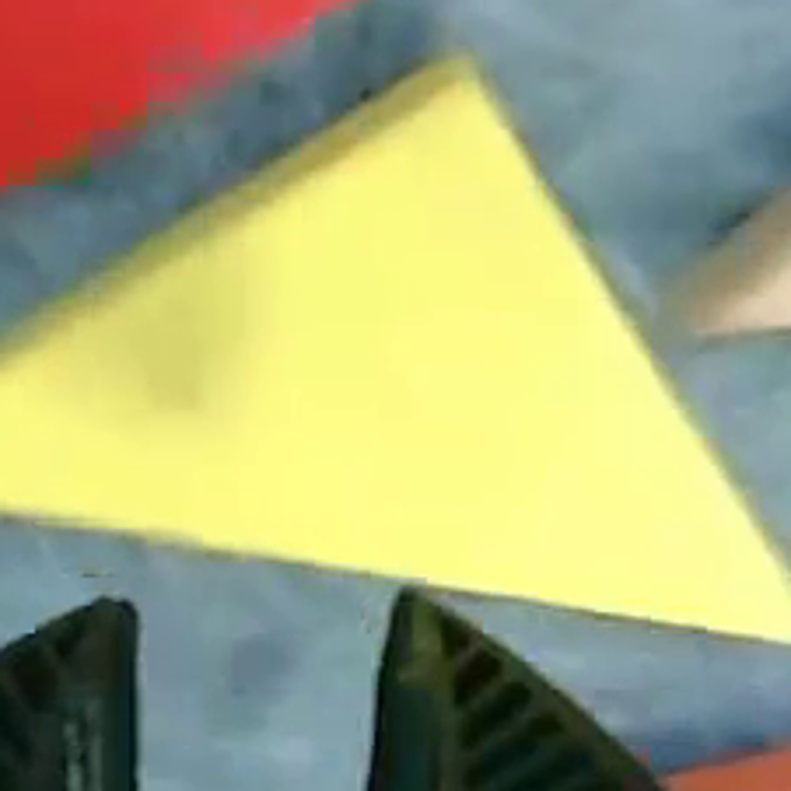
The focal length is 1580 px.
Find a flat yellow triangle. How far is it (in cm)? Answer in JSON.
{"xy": [362, 372], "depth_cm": 14.2}
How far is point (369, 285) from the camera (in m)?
0.14
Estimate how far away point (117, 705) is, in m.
0.12
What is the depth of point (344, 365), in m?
0.14
